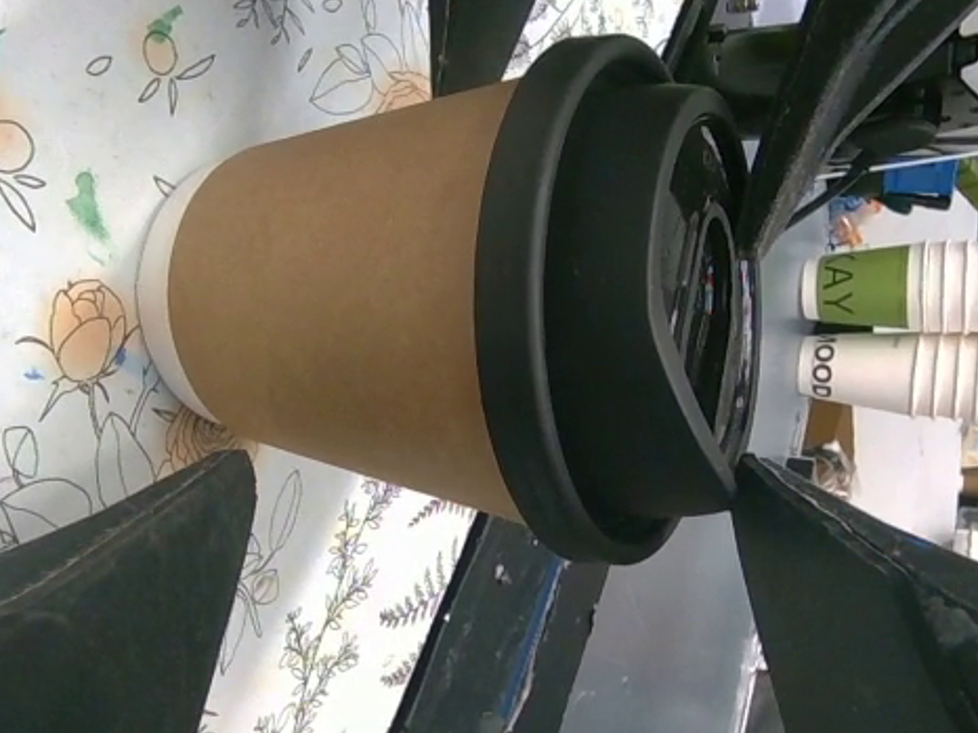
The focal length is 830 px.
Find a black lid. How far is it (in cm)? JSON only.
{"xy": [613, 282], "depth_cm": 10.8}
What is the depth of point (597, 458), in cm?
11.9
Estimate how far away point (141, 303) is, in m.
0.16
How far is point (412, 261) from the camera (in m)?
0.12
